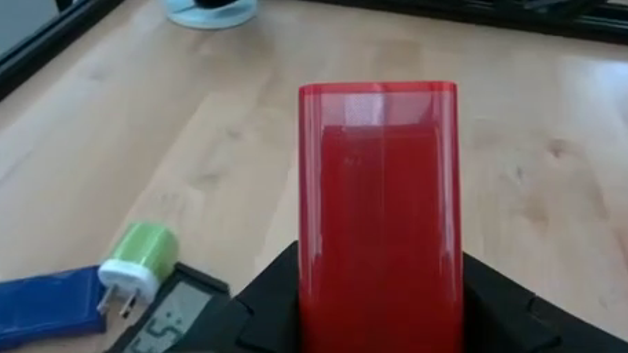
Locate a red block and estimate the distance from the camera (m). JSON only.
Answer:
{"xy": [380, 243], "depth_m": 0.071}

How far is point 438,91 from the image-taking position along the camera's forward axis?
0.237ft

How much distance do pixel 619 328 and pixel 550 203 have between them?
0.319ft

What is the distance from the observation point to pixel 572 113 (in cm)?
40.1

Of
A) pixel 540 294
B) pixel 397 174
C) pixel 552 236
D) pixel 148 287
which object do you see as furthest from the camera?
pixel 552 236

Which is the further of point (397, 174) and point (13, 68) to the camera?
point (13, 68)

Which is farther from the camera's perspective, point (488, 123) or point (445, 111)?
point (488, 123)

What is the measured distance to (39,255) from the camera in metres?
0.271

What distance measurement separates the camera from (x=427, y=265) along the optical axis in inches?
2.78

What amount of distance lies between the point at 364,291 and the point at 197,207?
9.76 inches

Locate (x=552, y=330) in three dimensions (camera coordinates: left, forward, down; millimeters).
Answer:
(-34, 62, 22)

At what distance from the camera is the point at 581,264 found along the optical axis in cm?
28.4

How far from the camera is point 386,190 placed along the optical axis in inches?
2.80

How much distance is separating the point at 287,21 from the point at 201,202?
278 mm

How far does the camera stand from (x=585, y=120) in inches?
15.56

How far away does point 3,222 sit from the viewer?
28.8cm

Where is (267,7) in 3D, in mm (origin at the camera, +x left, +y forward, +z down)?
(54, 525, -198)
